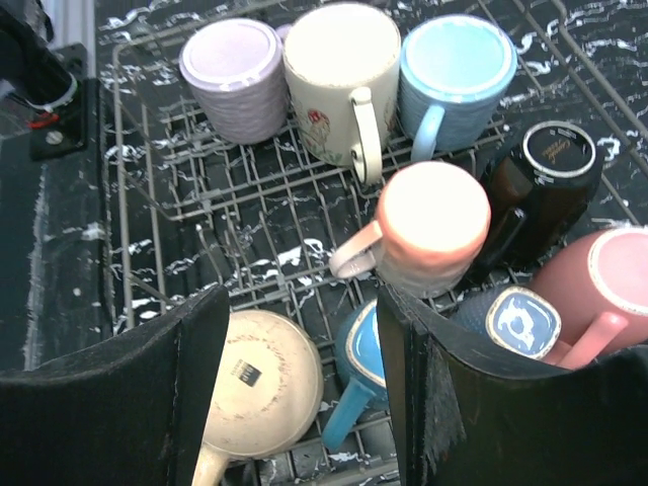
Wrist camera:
On which side should I place a label so it stays clear of the light blue mug at (458, 58), right or left?
1. right
2. left
2

Turn this picture upside down. Is the cup then on the left or right of the mauve mug at (230, 61)?
1. right
2. left
2

If the pink mug at (594, 282) were nudged slightly to the left in the image, would the gap between it and the cup in the photo shrink?
1. yes
2. no
1

If one sentence says the pink mug at (594, 282) is not left of centre and another says the pink mug at (594, 282) is not right of centre, which sentence is wrong, the first or the second?
1. the second
2. the first
1

